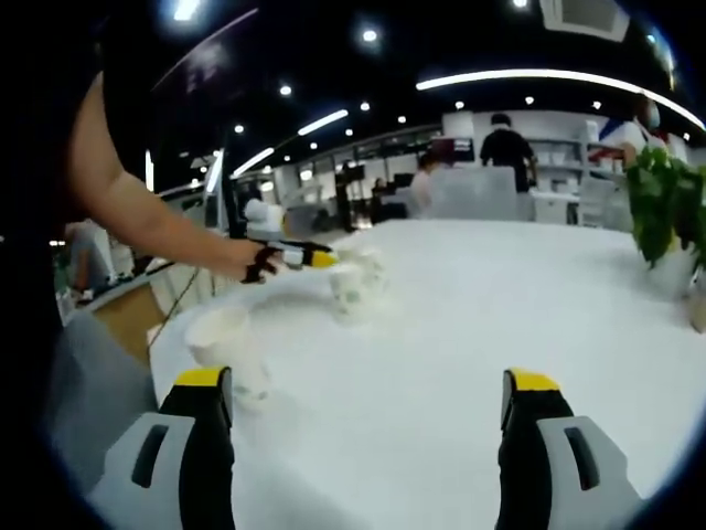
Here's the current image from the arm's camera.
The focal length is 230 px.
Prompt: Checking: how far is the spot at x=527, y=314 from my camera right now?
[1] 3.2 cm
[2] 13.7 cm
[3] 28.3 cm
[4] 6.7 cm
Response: 3

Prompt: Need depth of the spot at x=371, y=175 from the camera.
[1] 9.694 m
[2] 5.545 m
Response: 2

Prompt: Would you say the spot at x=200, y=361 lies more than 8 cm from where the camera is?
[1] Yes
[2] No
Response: 1

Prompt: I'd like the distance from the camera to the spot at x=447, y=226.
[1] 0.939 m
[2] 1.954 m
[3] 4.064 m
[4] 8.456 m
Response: 1

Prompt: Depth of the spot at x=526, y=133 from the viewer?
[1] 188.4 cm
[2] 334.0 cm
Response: 2

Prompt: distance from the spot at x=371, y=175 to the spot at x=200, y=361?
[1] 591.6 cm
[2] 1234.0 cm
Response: 1

